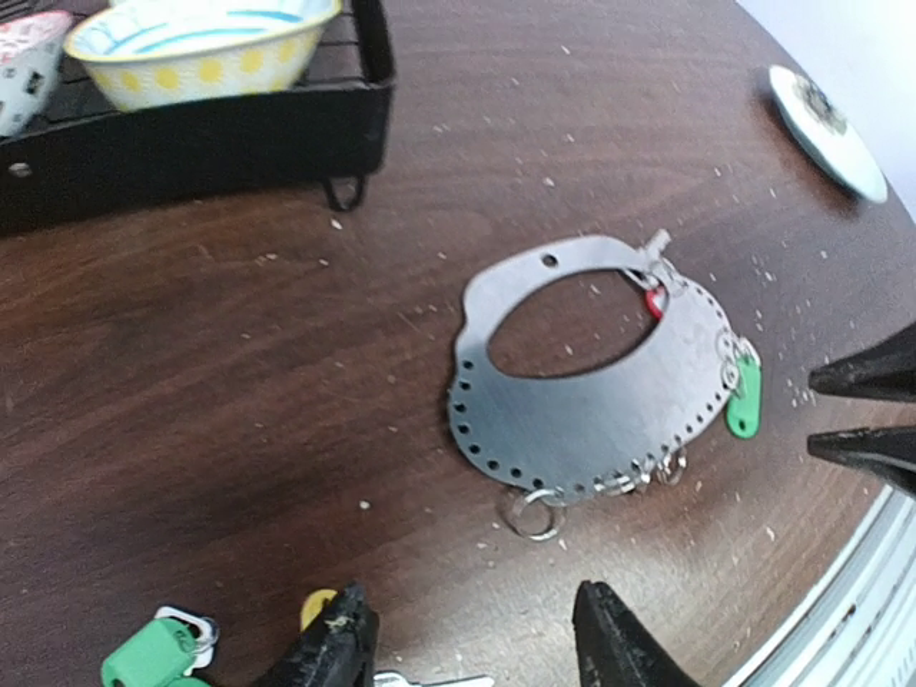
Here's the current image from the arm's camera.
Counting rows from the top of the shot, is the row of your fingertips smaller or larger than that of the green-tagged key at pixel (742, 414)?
larger

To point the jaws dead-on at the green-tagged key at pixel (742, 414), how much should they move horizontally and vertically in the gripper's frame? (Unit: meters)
0.147 m right, 0.042 m down

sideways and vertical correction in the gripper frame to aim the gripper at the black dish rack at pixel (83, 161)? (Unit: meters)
0.153 m left, 0.100 m up

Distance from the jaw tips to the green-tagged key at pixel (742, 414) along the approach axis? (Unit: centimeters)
14.2 cm

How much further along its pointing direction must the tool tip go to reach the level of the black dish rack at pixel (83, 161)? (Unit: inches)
3.5 in

